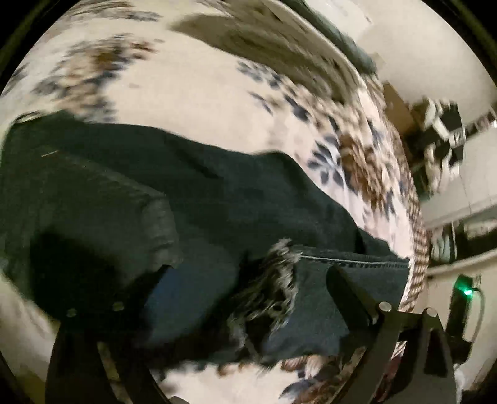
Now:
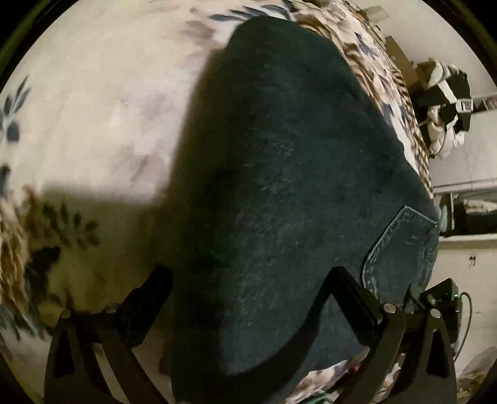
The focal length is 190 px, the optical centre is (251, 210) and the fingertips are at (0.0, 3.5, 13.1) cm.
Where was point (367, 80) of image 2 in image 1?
[378, 179]
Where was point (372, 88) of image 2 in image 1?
[381, 184]
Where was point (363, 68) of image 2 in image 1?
[376, 169]
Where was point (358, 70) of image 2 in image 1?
[373, 174]
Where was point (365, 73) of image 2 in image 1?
[377, 173]
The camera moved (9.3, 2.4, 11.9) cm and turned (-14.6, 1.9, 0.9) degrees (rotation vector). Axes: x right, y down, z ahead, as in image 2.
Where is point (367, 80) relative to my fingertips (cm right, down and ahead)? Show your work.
In image 1: (378, 179)
Lens distortion: too large to triangulate
Depth by eye ~ 16.5 cm
Right of the camera ~ 14.8 cm
Down from the camera ~ -16.5 cm
From the fingertips = (right, down, depth) - fingertips = (14.8, -16.5, 16.5) - (0.0, 3.5, 13.1) = (14.8, -20.0, 3.4) cm
Would closing now pinch that exact spot? no
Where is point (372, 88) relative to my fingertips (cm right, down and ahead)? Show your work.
In image 1: (381, 184)
Lens distortion: too large to triangulate
Depth by eye ~ 16.8 cm
Right of the camera ~ 15.5 cm
Down from the camera ~ -15.6 cm
From the fingertips = (right, down, depth) - fingertips = (15.5, -15.6, 16.8) - (0.0, 3.5, 13.1) = (15.5, -19.1, 3.7) cm
Would closing now pinch that exact spot? no
